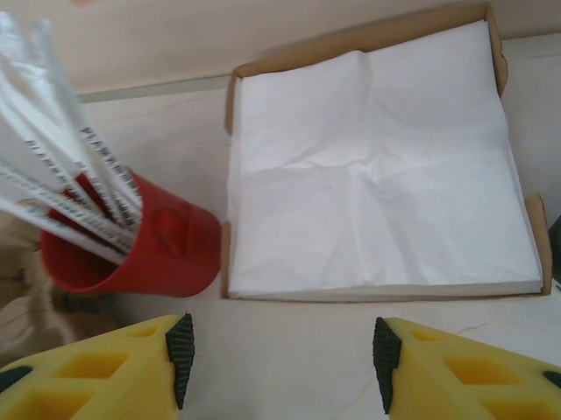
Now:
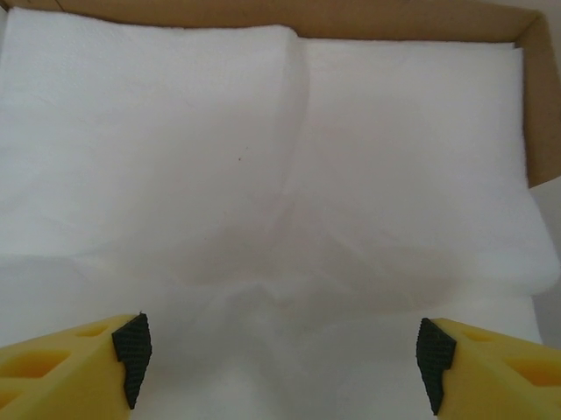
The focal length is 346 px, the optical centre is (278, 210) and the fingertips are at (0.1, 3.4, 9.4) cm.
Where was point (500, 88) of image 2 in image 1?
[476, 45]
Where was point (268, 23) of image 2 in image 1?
[347, 51]
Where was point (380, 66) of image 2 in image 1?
[408, 54]
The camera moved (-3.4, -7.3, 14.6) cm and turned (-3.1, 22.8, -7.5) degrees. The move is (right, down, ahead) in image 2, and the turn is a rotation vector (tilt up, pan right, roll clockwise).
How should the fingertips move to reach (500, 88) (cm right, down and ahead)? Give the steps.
Match in image 1: (476, 45)
Lens distortion: small
Without the rotation = (476, 45) rotated by (3.1, -22.8, 7.5) degrees = (341, 62)
Parallax in x = 341 − 500 = -159 px
Pixels from centre = 341 − 278 = 63 px
Depth = (focal length × move right − pixels from centre × move ahead) / parallax = (346 × (-3.4) − 63 × 14.6) / (-159) = (-1176.4 − 919.8) / (-159) = -2096.2 / (-159) = 13.2 cm
Right of the camera = (x − centre x) × depth / focal length = (500 − 278) × 13.2 / 346 = 8.5 cm
Down from the camera = (y − centre y) × depth / focal length = (88 − 210) × 13.2 / 346 = -4.7 cm
From the fingertips = (right, down, depth) − fingertips = (8.5, -4.7, 13.2) − (0.1, 3.4, 9.4) = (8.4, -8.1, 3.8) cm
Would the fingertips close on that exact spot? no
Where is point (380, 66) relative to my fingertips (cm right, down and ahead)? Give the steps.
Match in image 1: (408, 54)
Lens distortion: small
Without the rotation = (408, 54) rotated by (3.1, -22.8, 7.5) degrees = (285, 52)
Parallax in x = 285 − 380 = -95 px
Pixels from centre = 285 − 278 = 7 px
Depth = (focal length × move right − pixels from centre × move ahead) / parallax = (346 × (-3.4) − 7 × 14.6) / (-95) = (-1176.4 − 102.2) / (-95) = -1278.6 / (-95) = 13.5 cm
Right of the camera = (x − centre x) × depth / focal length = (380 − 278) × 13.5 / 346 = 4.0 cm
Down from the camera = (y − centre y) × depth / focal length = (66 − 210) × 13.5 / 346 = -5.6 cm
From the fingertips = (right, down, depth) − fingertips = (4.0, -5.6, 13.5) − (0.1, 3.4, 9.4) = (3.9, -9.0, 4.1) cm
Would the fingertips close on that exact spot? no
